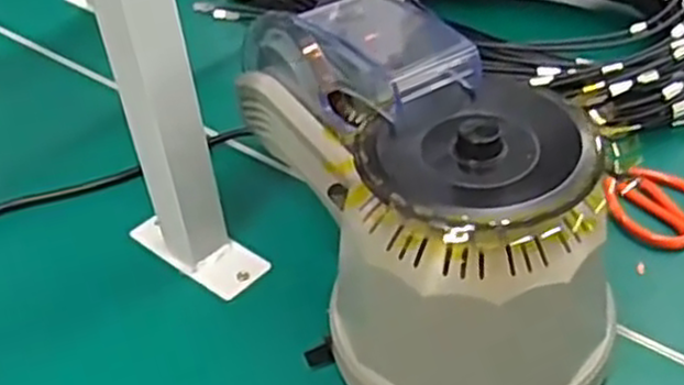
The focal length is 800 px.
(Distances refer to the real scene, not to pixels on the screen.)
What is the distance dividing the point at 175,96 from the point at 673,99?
0.374 m

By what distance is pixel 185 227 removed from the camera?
20.20 inches

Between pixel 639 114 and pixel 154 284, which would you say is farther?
pixel 639 114

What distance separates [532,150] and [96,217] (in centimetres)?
32.8

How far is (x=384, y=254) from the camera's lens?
379mm

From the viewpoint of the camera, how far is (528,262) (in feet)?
1.185

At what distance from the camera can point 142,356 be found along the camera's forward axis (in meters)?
0.493

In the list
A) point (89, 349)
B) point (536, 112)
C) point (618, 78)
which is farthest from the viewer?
point (618, 78)

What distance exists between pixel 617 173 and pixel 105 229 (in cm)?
37.0

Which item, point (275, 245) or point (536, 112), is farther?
point (275, 245)

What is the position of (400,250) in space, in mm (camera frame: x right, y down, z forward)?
(28, 27, 375)

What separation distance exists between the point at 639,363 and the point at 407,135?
0.192m

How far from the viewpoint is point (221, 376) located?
0.471 meters

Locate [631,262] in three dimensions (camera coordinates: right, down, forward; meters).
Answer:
(0.191, 0.046, 0.510)

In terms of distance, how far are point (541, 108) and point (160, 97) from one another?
20.7 centimetres

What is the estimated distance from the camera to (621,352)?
44.8 centimetres

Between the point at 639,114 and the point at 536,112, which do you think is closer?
the point at 536,112

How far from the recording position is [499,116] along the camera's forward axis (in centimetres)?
39.9

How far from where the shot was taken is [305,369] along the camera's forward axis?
1.531ft

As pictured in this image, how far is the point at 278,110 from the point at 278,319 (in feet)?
0.420

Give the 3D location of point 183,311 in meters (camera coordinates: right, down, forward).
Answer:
(-0.098, 0.075, 0.516)

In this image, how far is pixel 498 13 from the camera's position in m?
0.838

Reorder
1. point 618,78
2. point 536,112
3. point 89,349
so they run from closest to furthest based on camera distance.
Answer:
1. point 536,112
2. point 89,349
3. point 618,78
